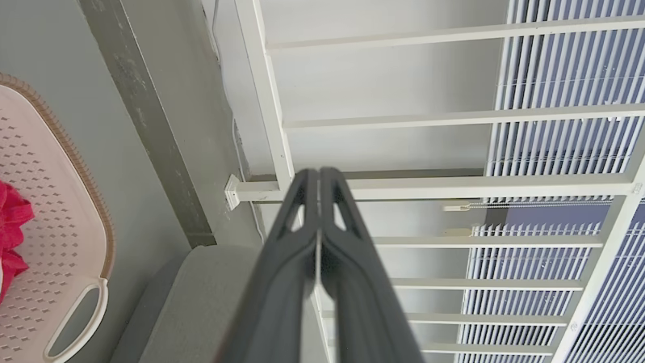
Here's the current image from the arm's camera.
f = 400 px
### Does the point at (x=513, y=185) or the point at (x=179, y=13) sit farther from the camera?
point at (x=513, y=185)

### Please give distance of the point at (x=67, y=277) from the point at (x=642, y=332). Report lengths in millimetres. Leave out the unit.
1737

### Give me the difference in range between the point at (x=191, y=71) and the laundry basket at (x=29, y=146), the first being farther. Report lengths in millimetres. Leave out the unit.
439

